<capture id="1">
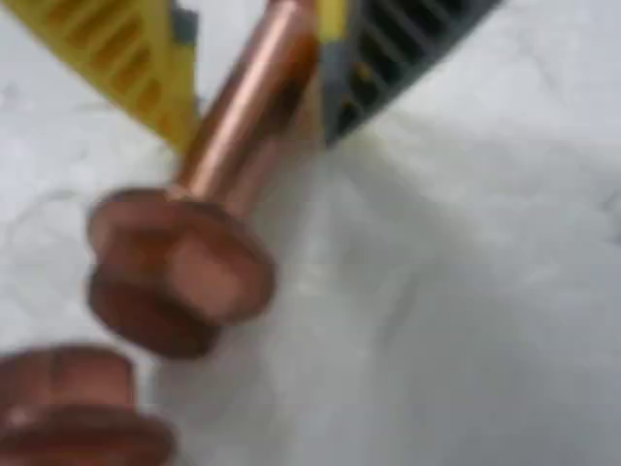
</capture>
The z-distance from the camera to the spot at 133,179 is 128 mm.
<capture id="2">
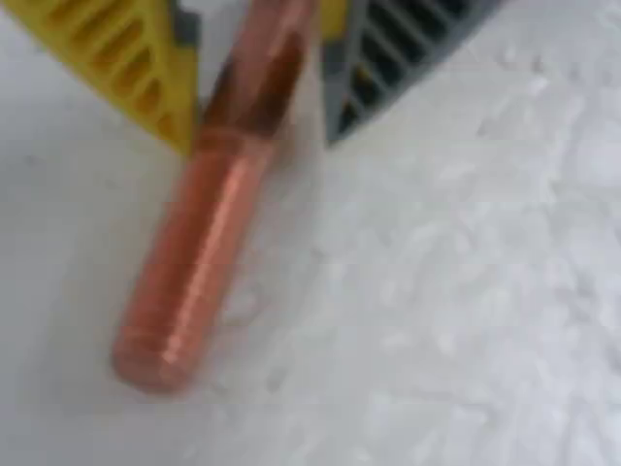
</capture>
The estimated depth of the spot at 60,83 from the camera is 115 mm.
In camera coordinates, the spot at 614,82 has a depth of 113 mm.
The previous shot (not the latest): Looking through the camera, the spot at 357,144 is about 122 mm away.
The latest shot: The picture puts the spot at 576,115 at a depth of 113 mm.
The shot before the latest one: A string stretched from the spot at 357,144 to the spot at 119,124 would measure 67 mm.
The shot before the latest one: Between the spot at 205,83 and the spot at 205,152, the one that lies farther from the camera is the spot at 205,83.
